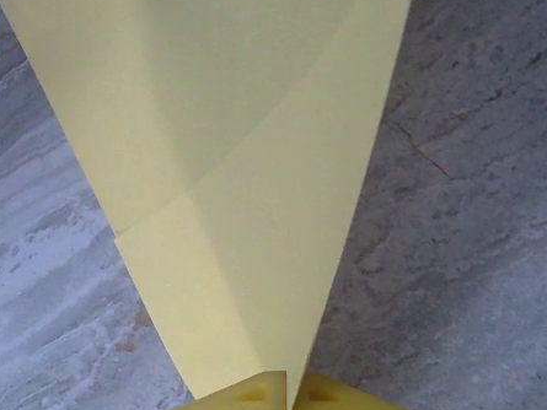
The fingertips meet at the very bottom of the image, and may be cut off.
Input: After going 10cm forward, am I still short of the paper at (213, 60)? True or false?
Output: false
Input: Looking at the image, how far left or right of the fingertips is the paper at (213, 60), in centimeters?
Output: 1.6cm to the left, more or less.
